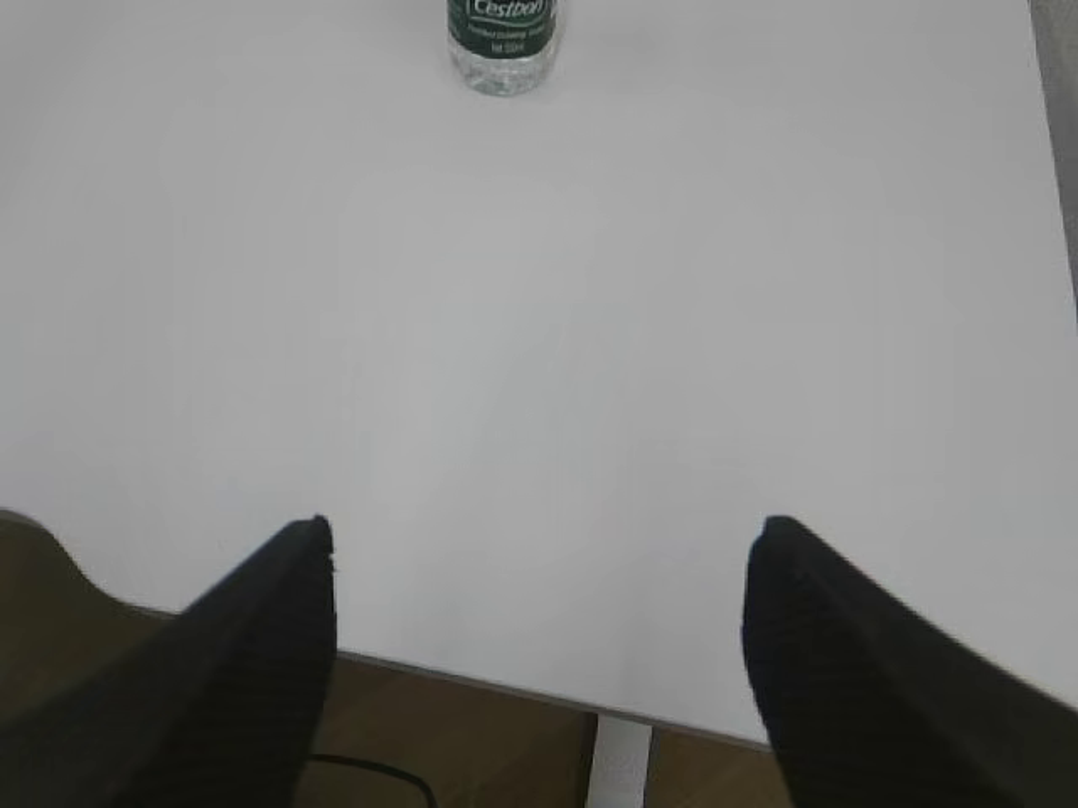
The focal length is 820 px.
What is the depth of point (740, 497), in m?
0.353
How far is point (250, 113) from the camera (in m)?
0.450
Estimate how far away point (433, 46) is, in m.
0.485
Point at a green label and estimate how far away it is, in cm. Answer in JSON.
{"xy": [496, 29], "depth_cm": 42.8}
